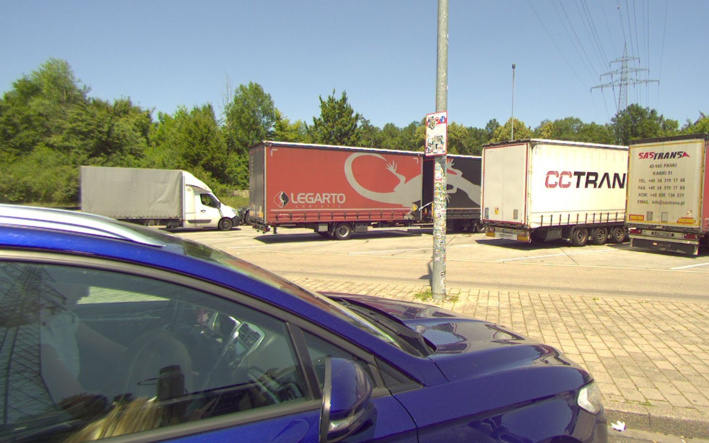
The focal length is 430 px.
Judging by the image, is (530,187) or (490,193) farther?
(490,193)

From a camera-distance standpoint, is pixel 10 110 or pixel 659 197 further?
pixel 10 110

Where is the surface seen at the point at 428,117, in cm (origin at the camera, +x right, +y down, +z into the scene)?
(113, -154, 651)

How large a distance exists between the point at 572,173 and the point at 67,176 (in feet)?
102

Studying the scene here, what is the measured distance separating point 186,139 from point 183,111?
33.4ft

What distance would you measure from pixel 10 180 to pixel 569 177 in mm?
33117

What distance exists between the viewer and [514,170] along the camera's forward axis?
624 inches

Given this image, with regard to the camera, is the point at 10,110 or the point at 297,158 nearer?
the point at 297,158

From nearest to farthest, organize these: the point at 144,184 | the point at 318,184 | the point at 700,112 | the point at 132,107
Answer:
the point at 318,184 < the point at 144,184 < the point at 700,112 < the point at 132,107

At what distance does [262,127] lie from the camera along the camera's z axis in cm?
4109

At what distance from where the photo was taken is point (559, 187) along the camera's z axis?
16263 mm

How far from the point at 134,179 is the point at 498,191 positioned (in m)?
17.3

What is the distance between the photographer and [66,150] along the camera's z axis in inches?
1503

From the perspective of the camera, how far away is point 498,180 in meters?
16.7

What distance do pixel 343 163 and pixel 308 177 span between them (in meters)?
1.76

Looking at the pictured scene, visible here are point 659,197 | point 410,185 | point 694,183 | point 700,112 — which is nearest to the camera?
point 694,183

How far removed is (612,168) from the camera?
17667mm

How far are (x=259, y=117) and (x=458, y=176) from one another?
82.7 ft

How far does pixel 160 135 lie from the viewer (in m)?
44.9

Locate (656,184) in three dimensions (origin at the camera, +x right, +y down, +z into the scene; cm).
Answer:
(1081, -126, 1468)

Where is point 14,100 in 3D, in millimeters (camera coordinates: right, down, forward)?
(-33278, -11440, 44459)

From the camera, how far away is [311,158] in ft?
60.4

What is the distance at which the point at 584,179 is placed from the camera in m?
16.6
